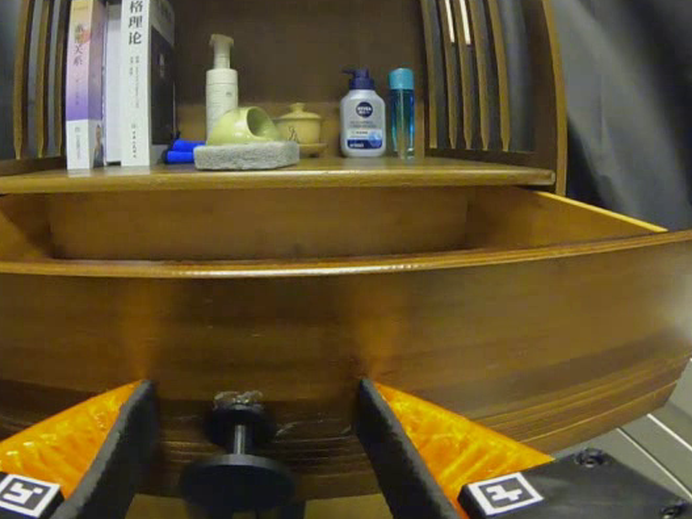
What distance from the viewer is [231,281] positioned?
0.436 feet

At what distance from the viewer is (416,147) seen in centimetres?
65.3

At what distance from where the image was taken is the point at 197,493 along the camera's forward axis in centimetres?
11.1

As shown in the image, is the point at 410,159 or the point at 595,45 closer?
the point at 410,159

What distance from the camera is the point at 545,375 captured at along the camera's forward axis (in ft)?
0.57

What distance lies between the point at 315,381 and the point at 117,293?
0.08m

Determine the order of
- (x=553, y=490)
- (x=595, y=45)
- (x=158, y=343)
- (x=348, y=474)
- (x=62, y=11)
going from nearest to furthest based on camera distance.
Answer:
(x=553, y=490) < (x=158, y=343) < (x=348, y=474) < (x=62, y=11) < (x=595, y=45)

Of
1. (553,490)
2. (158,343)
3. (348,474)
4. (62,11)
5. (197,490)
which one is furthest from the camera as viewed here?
(62,11)

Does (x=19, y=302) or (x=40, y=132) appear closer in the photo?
(x=19, y=302)

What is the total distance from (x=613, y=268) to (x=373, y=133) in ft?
1.46

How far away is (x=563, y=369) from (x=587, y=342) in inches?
0.70

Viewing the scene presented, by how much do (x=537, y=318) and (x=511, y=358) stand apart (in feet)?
0.07

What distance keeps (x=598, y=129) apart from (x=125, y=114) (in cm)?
105.9

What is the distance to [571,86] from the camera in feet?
3.26

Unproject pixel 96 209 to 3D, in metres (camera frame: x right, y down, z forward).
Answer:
(-0.253, -0.055, 0.384)

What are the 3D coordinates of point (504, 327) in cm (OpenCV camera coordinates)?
(6.3, 3.1, 16.0)

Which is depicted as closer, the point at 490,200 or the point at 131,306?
the point at 131,306

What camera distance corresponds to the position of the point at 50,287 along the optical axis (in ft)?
0.40

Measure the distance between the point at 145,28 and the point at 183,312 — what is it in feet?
1.41

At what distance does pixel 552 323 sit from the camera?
0.17m

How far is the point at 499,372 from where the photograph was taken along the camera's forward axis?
0.17m

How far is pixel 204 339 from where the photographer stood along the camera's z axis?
0.452 feet

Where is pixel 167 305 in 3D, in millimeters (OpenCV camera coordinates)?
(-57, 18, 132)
